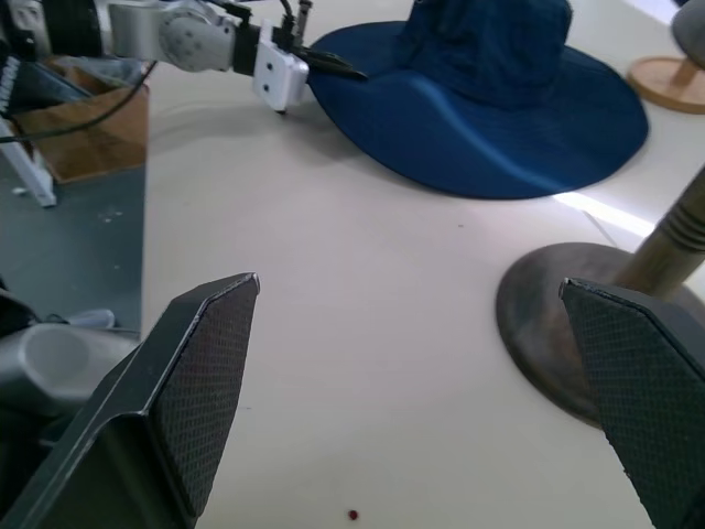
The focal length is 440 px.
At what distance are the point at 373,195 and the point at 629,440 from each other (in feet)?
1.094

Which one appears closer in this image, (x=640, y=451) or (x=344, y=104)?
(x=640, y=451)

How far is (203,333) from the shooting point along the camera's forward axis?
7.1 centimetres

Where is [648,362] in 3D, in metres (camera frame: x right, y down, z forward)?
(0.050, 0.016, 0.072)

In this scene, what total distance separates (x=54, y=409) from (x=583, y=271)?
1.578 ft

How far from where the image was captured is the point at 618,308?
0.265 ft

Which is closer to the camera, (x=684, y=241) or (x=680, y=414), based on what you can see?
(x=680, y=414)

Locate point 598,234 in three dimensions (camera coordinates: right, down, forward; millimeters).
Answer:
(219, -26, 375)

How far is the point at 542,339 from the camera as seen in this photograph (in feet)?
0.947

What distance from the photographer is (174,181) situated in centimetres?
40.3

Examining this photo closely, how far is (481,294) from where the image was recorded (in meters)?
0.326

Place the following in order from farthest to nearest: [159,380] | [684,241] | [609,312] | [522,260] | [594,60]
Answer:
[594,60], [522,260], [684,241], [609,312], [159,380]

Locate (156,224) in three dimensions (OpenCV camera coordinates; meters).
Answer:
(-0.165, -0.034, 0.376)

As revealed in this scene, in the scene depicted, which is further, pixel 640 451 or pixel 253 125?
pixel 253 125

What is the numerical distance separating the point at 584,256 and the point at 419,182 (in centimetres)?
15.1

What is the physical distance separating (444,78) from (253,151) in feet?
0.730

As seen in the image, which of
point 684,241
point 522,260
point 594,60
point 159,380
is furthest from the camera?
point 594,60

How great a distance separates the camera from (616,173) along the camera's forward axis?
428mm

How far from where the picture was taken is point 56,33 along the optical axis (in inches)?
13.55

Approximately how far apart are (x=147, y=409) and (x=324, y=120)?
1.426 feet

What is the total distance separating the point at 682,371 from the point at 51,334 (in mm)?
493

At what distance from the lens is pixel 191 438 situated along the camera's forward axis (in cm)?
6.6

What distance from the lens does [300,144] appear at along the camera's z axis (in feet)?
1.424
